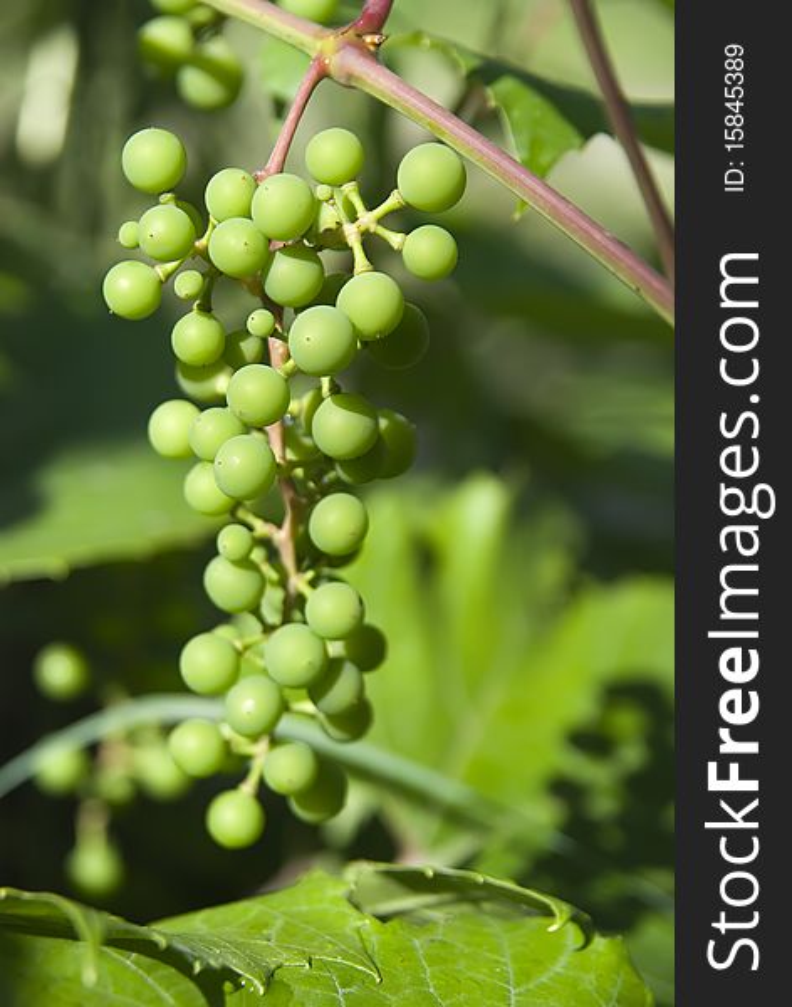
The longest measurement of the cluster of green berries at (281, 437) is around 4.2 inches.
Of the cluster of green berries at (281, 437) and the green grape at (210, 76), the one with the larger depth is the green grape.
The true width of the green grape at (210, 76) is 0.4 inches.
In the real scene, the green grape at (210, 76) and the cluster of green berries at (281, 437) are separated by 3.8 inches, point to point.
